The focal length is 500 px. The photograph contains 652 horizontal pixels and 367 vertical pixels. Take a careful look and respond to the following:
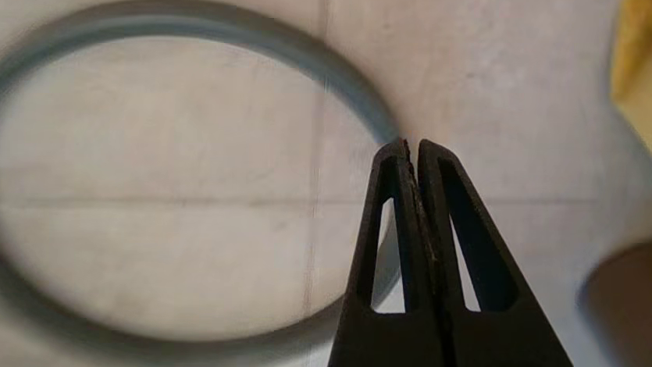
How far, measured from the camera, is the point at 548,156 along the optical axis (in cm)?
30.3

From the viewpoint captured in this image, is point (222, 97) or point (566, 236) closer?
point (222, 97)

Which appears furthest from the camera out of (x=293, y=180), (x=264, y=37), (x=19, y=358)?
(x=19, y=358)

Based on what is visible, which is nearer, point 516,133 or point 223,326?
point 516,133

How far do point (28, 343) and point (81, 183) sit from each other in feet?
0.457

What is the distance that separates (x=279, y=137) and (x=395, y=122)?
65 millimetres

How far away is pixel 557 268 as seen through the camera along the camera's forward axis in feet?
1.198

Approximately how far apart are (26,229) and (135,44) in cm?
13.3

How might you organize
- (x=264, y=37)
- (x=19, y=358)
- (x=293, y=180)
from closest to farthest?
(x=264, y=37), (x=293, y=180), (x=19, y=358)

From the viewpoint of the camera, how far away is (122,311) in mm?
344

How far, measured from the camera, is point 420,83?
26.7 centimetres

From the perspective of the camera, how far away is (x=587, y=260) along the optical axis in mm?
364

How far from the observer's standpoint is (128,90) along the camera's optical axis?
0.257 m

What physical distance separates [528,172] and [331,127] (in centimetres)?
13.2

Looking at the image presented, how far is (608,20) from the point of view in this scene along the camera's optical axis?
0.253 m

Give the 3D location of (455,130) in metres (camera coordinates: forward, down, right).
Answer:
(0.287, -0.031, 0.076)

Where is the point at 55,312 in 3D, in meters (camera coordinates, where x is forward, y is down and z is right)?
(0.336, 0.082, -0.170)

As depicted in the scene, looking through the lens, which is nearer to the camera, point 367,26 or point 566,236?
point 367,26

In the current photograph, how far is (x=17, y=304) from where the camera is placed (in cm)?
32.6

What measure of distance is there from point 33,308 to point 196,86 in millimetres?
185

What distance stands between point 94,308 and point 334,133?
0.646ft

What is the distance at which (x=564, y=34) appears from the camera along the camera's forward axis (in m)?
0.256

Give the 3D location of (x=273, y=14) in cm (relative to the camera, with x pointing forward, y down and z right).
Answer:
(24.1, -8.1, -2.4)
